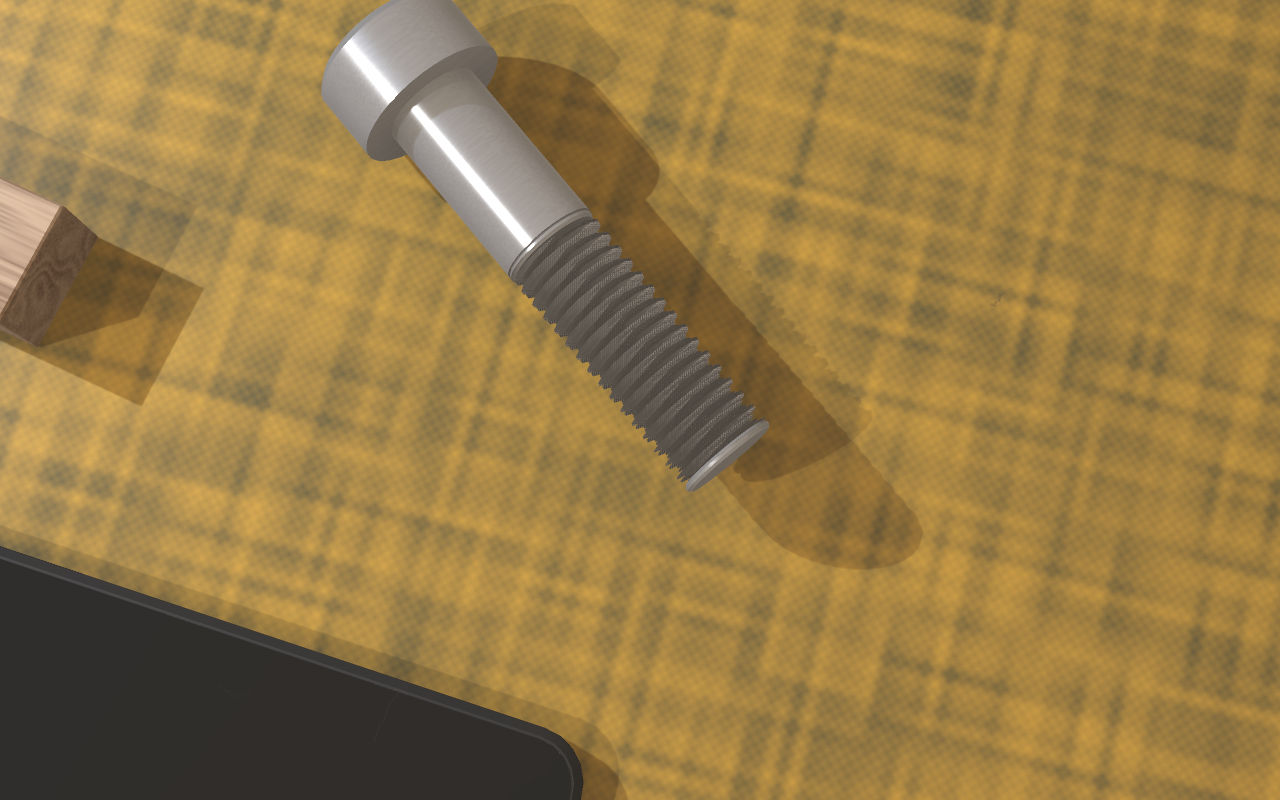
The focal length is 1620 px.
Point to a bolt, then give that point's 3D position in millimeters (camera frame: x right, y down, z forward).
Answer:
(533,224), at (-19, -32, 292)

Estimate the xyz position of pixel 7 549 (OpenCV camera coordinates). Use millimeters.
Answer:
(-116, 28, 299)

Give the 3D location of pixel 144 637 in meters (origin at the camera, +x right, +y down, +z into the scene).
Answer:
(-0.090, 0.043, 0.294)

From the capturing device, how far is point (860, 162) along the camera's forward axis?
1.052ft

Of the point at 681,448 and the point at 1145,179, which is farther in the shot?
the point at 1145,179

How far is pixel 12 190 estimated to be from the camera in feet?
0.975

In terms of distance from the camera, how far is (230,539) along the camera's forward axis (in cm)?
30.6

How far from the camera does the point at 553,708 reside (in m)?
0.300

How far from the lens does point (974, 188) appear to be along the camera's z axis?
0.320m

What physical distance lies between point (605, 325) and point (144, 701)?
0.107 m

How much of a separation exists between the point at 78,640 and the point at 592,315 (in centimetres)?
11.0

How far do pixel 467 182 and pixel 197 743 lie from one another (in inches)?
4.41

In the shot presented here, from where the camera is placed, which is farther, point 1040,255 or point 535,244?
point 1040,255

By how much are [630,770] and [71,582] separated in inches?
4.25

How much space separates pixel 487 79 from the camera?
12.37 inches

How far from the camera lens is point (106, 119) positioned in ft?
1.054

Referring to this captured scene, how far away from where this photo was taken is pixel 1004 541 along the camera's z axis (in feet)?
1.006
